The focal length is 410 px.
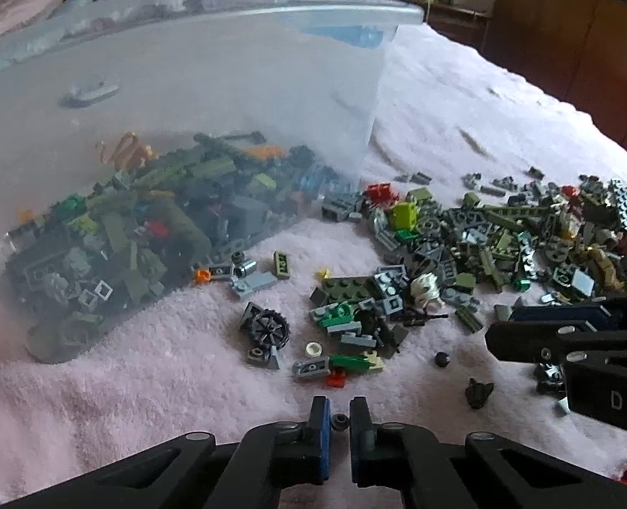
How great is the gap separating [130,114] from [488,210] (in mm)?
245

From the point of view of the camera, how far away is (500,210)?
284 millimetres

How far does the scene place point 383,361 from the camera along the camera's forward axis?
19.1 cm

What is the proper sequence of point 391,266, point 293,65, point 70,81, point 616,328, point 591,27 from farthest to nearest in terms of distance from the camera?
1. point 591,27
2. point 391,266
3. point 293,65
4. point 616,328
5. point 70,81

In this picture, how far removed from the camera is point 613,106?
115.7 cm

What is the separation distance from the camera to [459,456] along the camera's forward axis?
3.19 inches

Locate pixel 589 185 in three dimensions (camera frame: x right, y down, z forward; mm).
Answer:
(292, -85, 364)

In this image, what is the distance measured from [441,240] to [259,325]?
131mm

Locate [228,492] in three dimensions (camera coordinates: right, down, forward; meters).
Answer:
(-0.017, 0.044, 0.066)

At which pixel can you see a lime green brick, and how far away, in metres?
[403,216], 0.260 metres

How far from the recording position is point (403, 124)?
0.415 meters

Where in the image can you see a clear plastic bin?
(170, 73)

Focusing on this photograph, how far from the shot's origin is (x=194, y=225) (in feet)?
0.660

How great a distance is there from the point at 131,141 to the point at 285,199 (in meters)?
0.113

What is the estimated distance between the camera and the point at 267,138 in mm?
203

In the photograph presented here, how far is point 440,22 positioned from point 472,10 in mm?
220

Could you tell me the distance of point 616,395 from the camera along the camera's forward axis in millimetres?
91

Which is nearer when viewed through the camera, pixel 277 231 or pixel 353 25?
pixel 353 25

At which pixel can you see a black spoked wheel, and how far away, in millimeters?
(266, 327), 194 millimeters

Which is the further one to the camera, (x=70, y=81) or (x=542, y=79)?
(x=542, y=79)

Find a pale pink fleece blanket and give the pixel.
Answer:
(115, 400)
